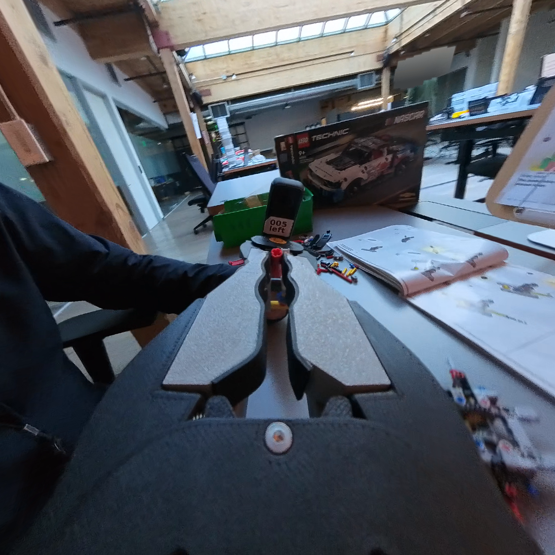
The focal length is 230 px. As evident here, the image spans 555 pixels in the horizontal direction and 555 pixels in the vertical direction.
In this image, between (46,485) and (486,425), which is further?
(46,485)

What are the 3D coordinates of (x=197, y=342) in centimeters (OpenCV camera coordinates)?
(-2.6, 2.1, 7.6)

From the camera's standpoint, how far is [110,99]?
424.7cm

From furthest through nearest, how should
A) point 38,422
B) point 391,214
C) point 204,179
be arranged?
point 204,179 > point 391,214 > point 38,422

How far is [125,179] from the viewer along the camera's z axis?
421.3cm

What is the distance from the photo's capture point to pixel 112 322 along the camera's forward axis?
0.473m

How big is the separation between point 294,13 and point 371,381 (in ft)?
20.434

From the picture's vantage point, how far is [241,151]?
4.490 metres

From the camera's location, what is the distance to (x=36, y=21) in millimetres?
2865

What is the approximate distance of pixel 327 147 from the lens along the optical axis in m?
0.759

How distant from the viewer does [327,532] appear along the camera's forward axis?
3.8cm

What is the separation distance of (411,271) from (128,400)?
15.72 inches

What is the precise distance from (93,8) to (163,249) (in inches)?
156.36

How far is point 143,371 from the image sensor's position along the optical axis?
0.220 ft

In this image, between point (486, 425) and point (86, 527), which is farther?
point (486, 425)

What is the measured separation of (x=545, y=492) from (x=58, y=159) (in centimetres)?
123.2

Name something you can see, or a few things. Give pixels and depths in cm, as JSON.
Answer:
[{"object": "green bin", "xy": [240, 222], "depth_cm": 65.1}, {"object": "open instruction booklet", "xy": [420, 258], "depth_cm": 40.1}, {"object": "red pin", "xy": [275, 264], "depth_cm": 13.7}]

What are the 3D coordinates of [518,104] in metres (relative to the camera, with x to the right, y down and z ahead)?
(3.258, -2.342, 3.152)
